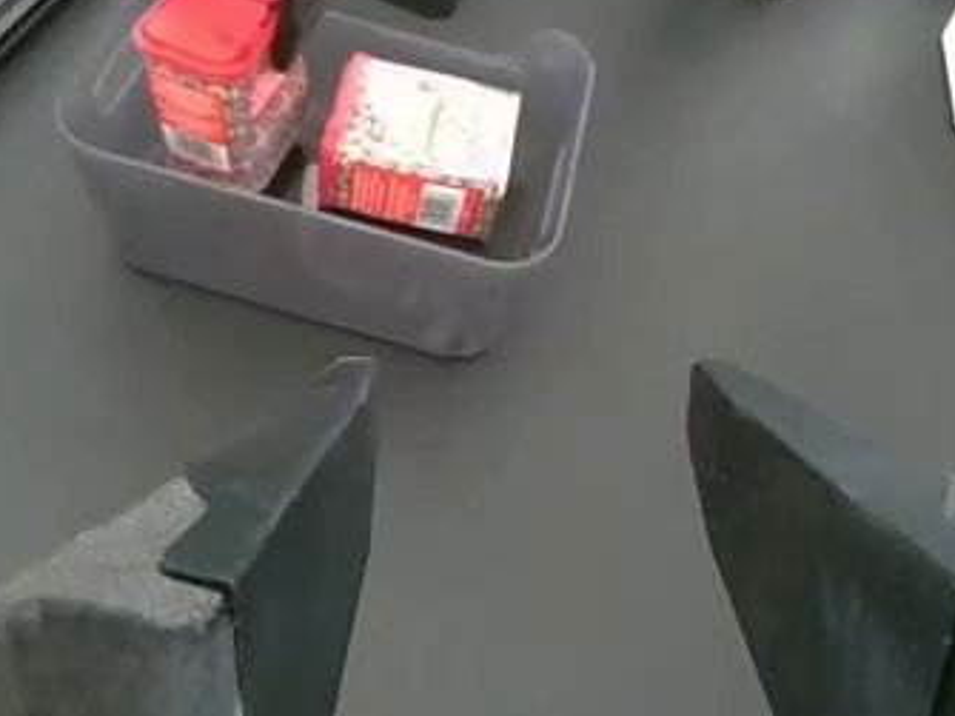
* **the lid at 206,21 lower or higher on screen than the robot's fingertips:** Higher
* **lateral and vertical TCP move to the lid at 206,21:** 0.10 m left / 0.02 m up
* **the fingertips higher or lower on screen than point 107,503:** Higher
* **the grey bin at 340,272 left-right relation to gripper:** Left
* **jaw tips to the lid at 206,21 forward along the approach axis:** 0.27 m
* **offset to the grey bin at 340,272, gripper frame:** 0.05 m left / 0.08 m down / 0.25 m forward
